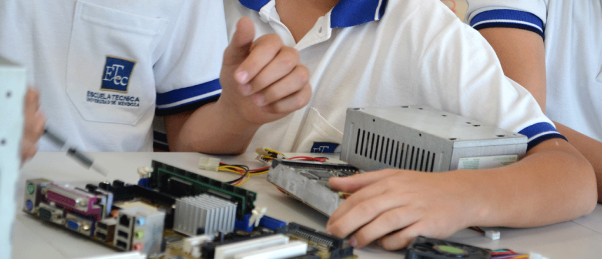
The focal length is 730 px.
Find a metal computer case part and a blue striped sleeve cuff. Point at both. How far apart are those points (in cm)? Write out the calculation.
Metal computer case part: pixel (422, 139), depth ≈ 65.8 cm
Blue striped sleeve cuff: pixel (508, 20), depth ≈ 101.7 cm
Offset in the image plane ≈ 24.0 cm
Depth offset = 101.7 - 65.8 = 35.9 cm
Distance = √(offset in the image plane² + depth offset²) = √(24.0² + 35.9²) = 43.2 cm
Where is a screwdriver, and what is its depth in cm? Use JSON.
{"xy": [74, 152], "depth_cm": 64.0}
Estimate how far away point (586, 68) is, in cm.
112.4
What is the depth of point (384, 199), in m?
0.58
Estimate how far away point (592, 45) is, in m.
1.12
